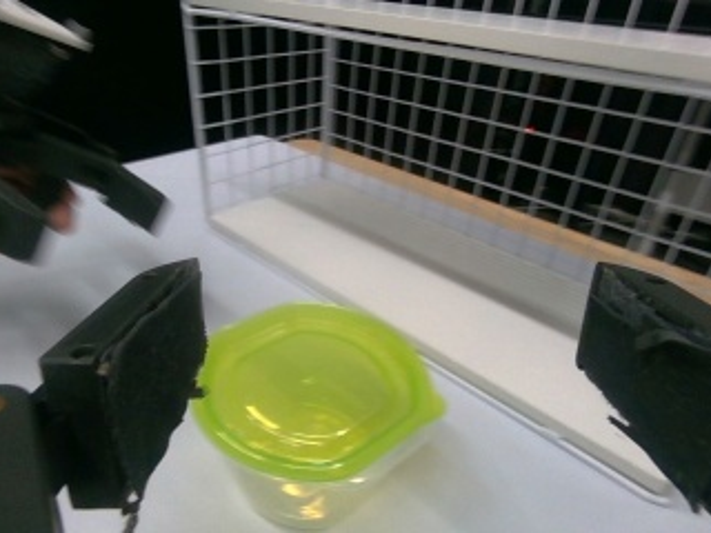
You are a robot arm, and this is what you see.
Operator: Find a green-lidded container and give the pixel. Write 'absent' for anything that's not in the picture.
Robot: column 314, row 405
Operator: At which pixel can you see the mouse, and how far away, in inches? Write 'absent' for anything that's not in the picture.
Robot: absent
